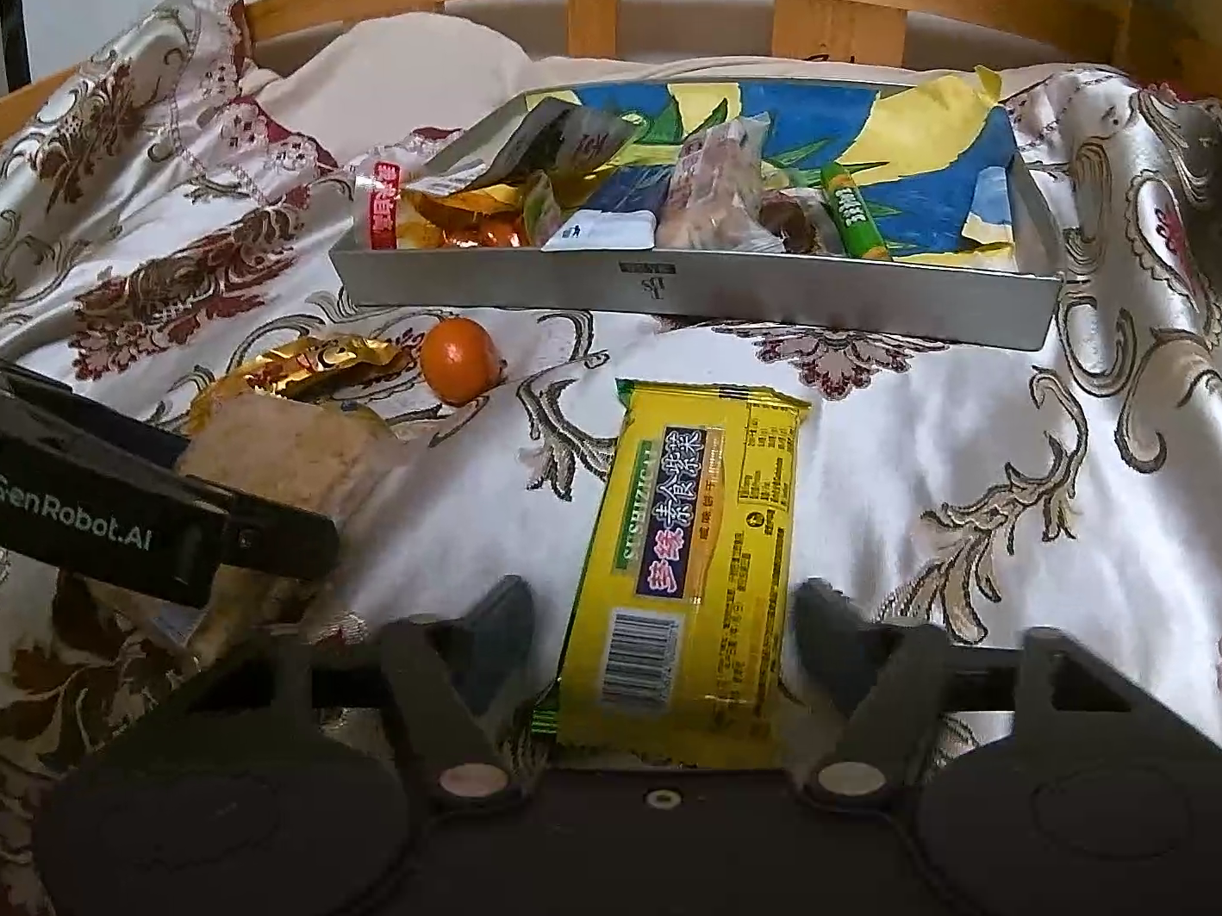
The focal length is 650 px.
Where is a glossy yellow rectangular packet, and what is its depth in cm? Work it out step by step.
Location: (701, 570)
Endpoints: (584, 564), (786, 582)
Size in pixels = √((786 - 584)² + (582 - 564)²) = 203 px
Actual size ≈ 5.1 cm
Depth = focal length · actual size / size in pixels = 650 · 5.1 / 203 = 16.3 cm
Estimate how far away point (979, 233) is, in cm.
27.6
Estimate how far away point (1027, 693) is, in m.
0.068
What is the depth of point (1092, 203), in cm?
25.7
